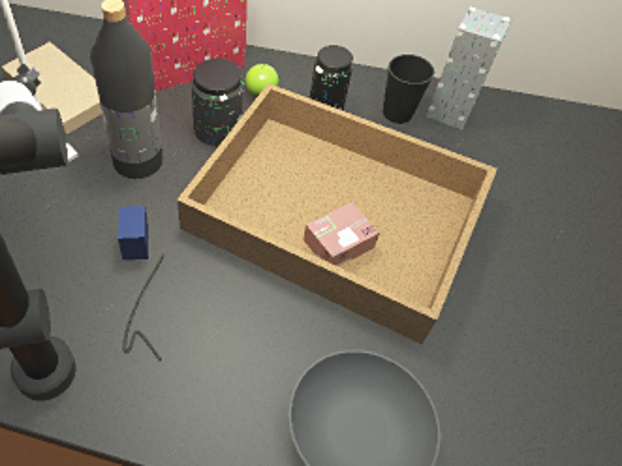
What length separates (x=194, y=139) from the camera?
3.520ft

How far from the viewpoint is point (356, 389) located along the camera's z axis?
2.755 ft

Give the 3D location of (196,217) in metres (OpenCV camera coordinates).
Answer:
(-0.174, -0.024, 0.911)

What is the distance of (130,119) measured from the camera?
89.4cm

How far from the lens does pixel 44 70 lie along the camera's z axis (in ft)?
3.587

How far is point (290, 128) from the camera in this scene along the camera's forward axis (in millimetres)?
1110

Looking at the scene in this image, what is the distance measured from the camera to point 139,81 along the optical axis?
850mm

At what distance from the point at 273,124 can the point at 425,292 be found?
40.3 cm

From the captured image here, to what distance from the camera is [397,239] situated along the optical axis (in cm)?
99.5

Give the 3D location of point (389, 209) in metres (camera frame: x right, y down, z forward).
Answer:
(0.124, -0.039, 1.028)

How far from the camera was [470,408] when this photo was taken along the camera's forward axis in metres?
0.854
